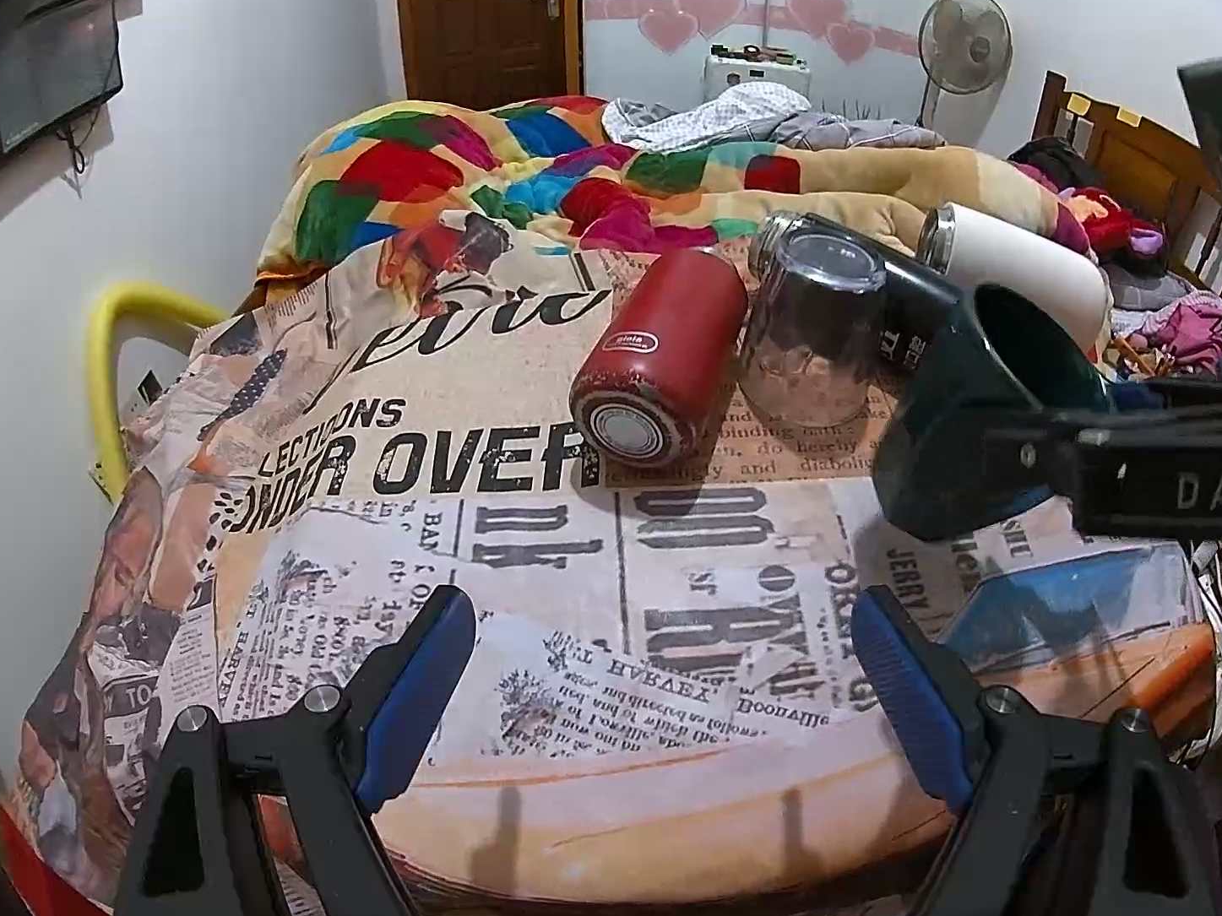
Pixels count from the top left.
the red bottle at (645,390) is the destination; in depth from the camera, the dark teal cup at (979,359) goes farther
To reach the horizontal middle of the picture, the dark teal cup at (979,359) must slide left.
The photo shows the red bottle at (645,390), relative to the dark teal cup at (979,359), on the left.
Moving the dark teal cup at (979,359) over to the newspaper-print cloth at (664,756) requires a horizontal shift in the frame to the left.
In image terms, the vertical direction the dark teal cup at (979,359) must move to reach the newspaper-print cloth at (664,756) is down.
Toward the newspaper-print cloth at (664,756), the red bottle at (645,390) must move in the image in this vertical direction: down.
